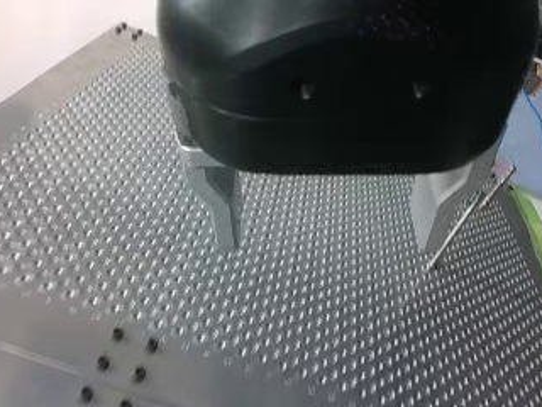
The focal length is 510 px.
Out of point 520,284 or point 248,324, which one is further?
point 520,284

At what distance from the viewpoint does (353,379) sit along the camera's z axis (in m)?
0.49

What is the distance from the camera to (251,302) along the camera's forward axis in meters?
0.52

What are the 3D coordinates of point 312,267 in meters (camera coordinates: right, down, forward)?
(0.049, 0.075, 0.602)

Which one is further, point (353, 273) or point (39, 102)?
point (39, 102)

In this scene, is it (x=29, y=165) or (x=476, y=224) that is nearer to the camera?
(x=29, y=165)

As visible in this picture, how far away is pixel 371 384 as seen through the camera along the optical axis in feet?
1.60

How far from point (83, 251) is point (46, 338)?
10.6cm

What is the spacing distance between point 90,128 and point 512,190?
78.8 cm

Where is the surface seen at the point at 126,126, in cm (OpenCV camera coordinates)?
(-19.5, -10.4, 70.7)

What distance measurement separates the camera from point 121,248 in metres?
0.52

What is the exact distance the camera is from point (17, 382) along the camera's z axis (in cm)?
37.8

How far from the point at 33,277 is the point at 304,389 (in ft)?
0.85

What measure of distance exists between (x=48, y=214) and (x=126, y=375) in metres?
0.20

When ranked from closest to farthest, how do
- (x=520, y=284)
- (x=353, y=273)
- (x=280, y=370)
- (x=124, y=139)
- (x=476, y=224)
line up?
(x=280, y=370) → (x=353, y=273) → (x=124, y=139) → (x=520, y=284) → (x=476, y=224)

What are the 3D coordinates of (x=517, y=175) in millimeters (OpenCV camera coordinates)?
(559, -63, 1155)

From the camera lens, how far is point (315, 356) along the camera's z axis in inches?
19.39

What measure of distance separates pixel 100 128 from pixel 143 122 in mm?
66

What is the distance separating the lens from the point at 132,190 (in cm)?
60.3

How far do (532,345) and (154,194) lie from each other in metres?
0.50

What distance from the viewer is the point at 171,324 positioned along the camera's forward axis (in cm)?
46.7

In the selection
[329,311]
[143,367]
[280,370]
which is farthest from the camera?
[329,311]

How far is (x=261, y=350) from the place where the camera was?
47.7 centimetres
